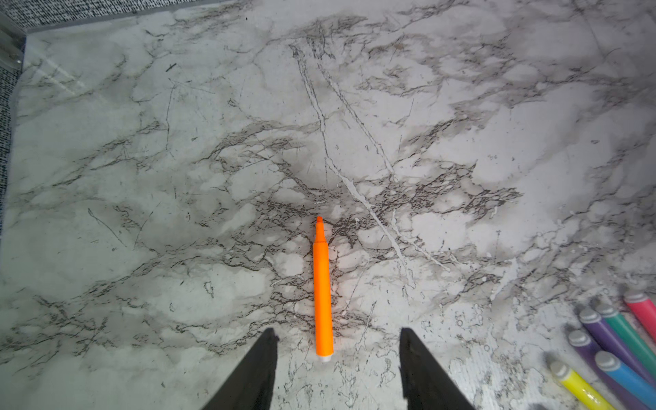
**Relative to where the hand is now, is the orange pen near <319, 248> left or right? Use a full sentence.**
Aligning the TCP with the orange pen near <319, 248> requires a shift to the left.

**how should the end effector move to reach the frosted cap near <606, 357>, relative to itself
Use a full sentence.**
The displacement from the fingertips to the frosted cap near <606, 357> in the end-effector frame is 22.9 centimeters right, 10.4 centimeters down and 5.6 centimeters forward.

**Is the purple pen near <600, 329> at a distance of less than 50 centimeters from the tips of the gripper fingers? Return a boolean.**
true

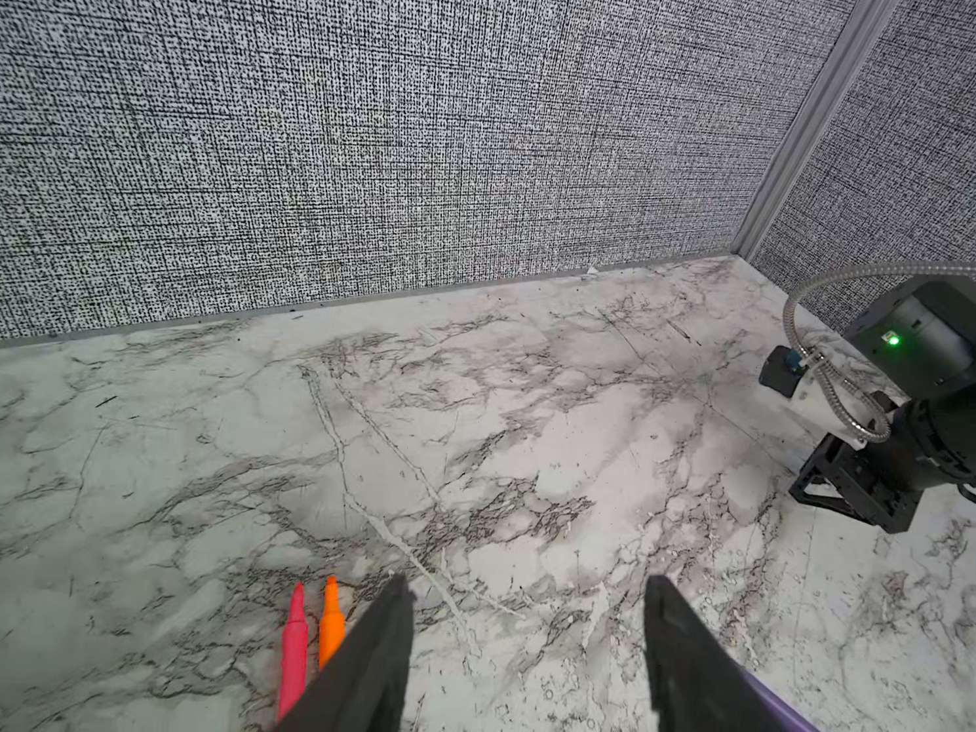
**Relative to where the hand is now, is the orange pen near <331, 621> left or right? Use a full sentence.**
Aligning the TCP with the orange pen near <331, 621> requires a shift to the left.

